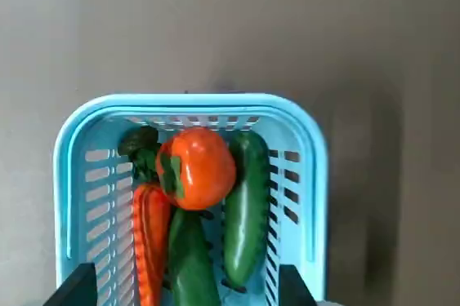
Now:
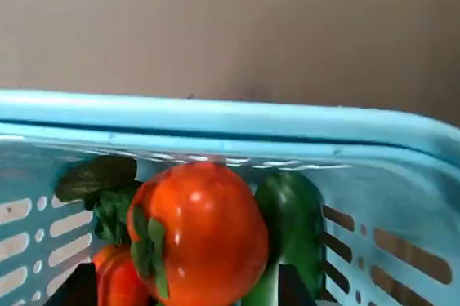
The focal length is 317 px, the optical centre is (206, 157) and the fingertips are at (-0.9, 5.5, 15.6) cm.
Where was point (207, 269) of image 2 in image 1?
[203, 180]
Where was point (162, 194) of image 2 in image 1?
[176, 145]
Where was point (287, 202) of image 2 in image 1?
[246, 148]
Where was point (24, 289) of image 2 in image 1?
[108, 197]
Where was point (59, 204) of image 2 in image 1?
[118, 156]
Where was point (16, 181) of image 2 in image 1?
[106, 138]
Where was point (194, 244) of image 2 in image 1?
[196, 168]
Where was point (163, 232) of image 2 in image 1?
[180, 163]
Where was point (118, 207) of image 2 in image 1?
[148, 160]
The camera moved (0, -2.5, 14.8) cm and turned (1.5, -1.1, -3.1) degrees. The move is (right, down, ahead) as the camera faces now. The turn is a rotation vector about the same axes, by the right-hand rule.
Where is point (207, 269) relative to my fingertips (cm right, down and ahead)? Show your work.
Same point in image 1: (203, 180)
Lens distortion: small
Without the rotation = (203, 180) rotated by (-1.5, 1.1, 3.1) degrees = (208, 188)
Disparity in y = 188 - 269 = -81 px
Pixels from centre = 188 - 157 = 31 px
Depth = (focal length · move down - pixels from centre · move ahead) / disparity = (317 · (-2.5) - 31 · 14.8) / (-81) = (-792.5 - 458.8) / (-81) = -1251.3 / (-81) = 15.4 cm
Right of the camera = (x - centre x) · depth / focal length = (207 - 206) · 15.4 / 317 = 0.0 cm
Down from the camera = (y - centre y) · depth / focal length = (269 - 157) · 15.4 / 317 = 5.4 cm
From the fingertips = (right, down, depth) - fingertips = (0.0, 5.4, 15.4) - (-0.9, 5.5, 15.6) = (0.9, -0.1, -0.2) cm
Between the fingers? yes
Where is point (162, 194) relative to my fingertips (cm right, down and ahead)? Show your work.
Same point in image 1: (176, 145)
Lens distortion: small
Without the rotation = (176, 145) rotated by (-1.5, 1.1, 3.1) degrees = (183, 152)
Disparity in y = 152 - 194 = -42 px
Pixels from centre = 152 - 157 = -5 px
Depth = (focal length · move down - pixels from centre · move ahead) / disparity = (317 · (-2.5) - (-5) · 14.8) / (-42) = (-792.5 - (-74)) / (-42) = -718.5 / (-42) = 17.1 cm
Right of the camera = (x - centre x) · depth / focal length = (162 - 206) · 17.1 / 317 = -2.4 cm
Down from the camera = (y - centre y) · depth / focal length = (194 - 157) · 17.1 / 317 = 2.0 cm
From the fingertips = (right, down, depth) - fingertips = (-2.4, 2.0, 17.1) - (-0.9, 5.5, 15.6) = (-1.5, -3.5, 1.5) cm
Between the fingers? no
